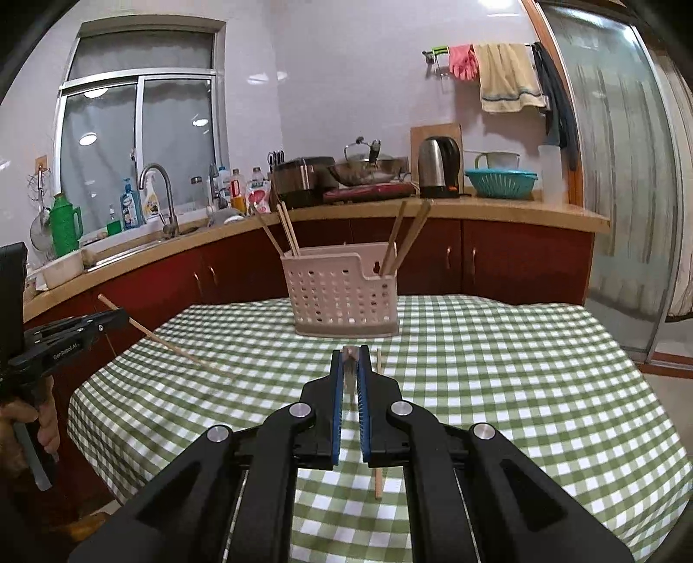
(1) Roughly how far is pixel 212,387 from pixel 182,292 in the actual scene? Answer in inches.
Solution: Approx. 21 inches.
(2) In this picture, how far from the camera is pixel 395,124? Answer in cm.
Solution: Approx. 114 centimeters.
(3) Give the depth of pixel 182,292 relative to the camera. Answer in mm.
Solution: Approx. 744 millimeters.
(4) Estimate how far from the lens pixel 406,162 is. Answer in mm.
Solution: Approx. 1180 millimeters.
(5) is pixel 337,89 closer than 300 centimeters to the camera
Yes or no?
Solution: Yes.
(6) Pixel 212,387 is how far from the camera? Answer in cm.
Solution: Approx. 34 centimeters.
